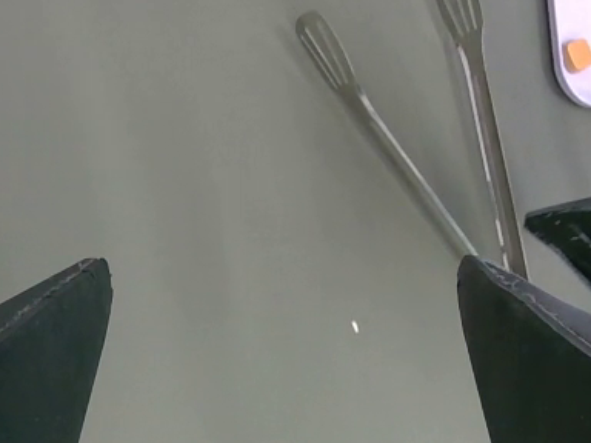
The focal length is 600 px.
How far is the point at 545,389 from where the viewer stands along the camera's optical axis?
10.1cm

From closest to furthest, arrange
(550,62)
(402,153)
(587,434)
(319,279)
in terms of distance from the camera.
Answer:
1. (587,434)
2. (319,279)
3. (402,153)
4. (550,62)

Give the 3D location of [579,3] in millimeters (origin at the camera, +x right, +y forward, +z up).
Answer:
(250, 524, 192)

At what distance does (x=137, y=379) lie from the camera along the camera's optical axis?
35.7 centimetres

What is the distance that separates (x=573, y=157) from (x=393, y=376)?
0.244 metres

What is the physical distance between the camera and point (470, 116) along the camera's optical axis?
0.469 metres

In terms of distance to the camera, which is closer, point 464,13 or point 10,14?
point 10,14

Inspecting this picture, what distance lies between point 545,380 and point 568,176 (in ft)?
1.459

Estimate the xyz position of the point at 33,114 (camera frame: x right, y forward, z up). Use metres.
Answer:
(-0.156, 0.348, 0.063)

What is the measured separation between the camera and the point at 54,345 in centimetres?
11.4

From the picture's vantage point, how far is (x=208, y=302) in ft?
1.238

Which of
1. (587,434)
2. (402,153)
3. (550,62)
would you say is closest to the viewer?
(587,434)

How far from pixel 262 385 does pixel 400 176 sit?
0.579 feet

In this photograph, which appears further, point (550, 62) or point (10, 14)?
point (550, 62)

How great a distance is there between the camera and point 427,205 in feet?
1.461

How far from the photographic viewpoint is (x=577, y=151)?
0.507 metres

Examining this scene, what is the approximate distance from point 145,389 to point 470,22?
367mm

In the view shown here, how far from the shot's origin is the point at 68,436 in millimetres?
122

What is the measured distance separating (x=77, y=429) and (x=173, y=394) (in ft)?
0.807

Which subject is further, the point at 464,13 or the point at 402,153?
the point at 464,13

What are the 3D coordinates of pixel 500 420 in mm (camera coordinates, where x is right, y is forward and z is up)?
(41, 123, -40)

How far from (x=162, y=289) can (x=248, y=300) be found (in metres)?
0.056

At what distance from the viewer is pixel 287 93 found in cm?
41.2
